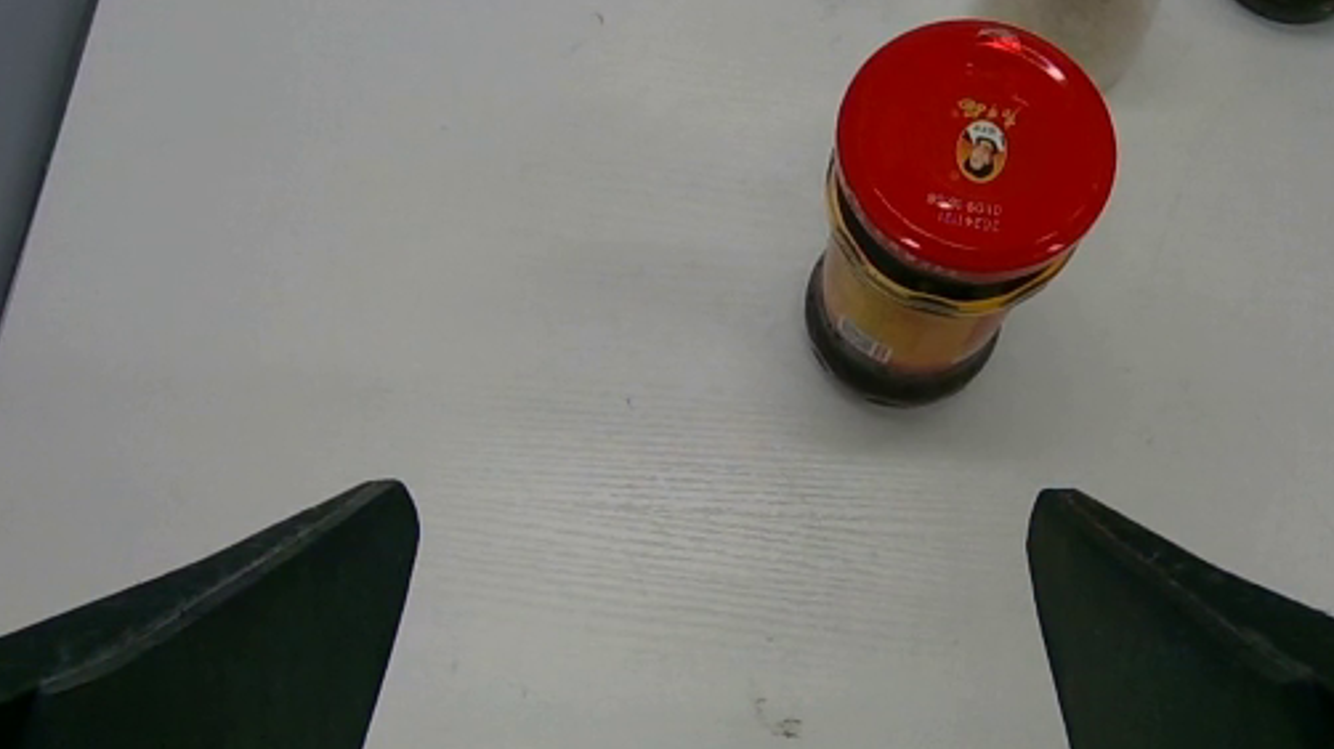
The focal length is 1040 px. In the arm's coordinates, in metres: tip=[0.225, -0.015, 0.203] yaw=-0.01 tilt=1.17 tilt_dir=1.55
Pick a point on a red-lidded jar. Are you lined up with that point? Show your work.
Red-lidded jar: at (973, 134)
Going straight down, the gripper lands at: (727, 614)
Offset right in the picture ≈ 0.055 m
Offset up in the picture ≈ 0.096 m
Picture right, in the arm's axes = (cos(yaw), sin(yaw)) = (cos(-0.01), sin(-0.01)) = (1.000, -0.010)
Picture up, in the arm's axes = (-sin(yaw), cos(yaw)) = (0.010, 1.000)
Move = offset right * picture right + offset up * picture up = 0.055 * (1.000, -0.010) + 0.096 * (0.010, 1.000) = (0.056, 0.095) m
Target = tip + move = (0.225, -0.015) + (0.056, 0.095) = (0.281, 0.080) m
Length of the move = sqrt(0.056^2 + 0.095^2) = 0.110 m
Lined up (within 0.02 m)? 0.110 >= 0.02, so no
